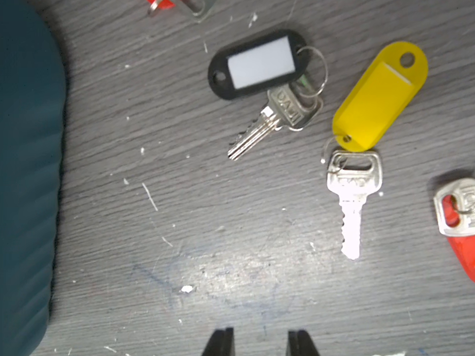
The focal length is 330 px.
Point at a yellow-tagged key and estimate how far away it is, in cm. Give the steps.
Position in the image: (392, 80)
Edges: (359, 80), (400, 113)
Span in pixels = √((400 - 359)² + (113 - 80)²) = 53 px
Physical span ≈ 2.2 cm
Distance from the camera = focal length · physical span / span in pixels = 330 · 2.2 / 53 = 13.7 cm
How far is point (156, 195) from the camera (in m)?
0.18
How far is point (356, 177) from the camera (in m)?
0.15
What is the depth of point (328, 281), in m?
0.17
